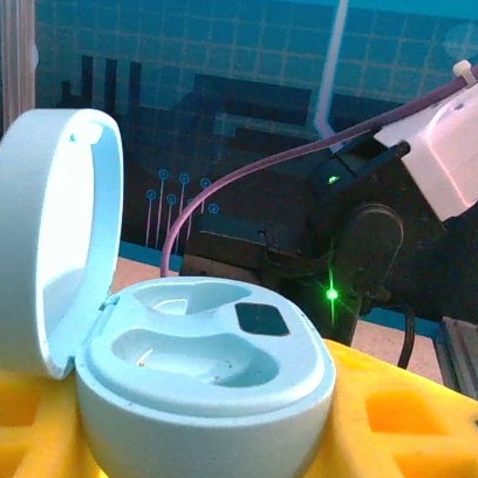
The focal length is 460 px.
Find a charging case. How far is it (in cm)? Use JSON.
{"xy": [212, 400], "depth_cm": 5.4}
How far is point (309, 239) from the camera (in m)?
0.298
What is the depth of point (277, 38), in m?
0.628
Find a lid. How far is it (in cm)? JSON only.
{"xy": [61, 213], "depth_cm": 8.7}
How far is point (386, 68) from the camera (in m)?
0.595
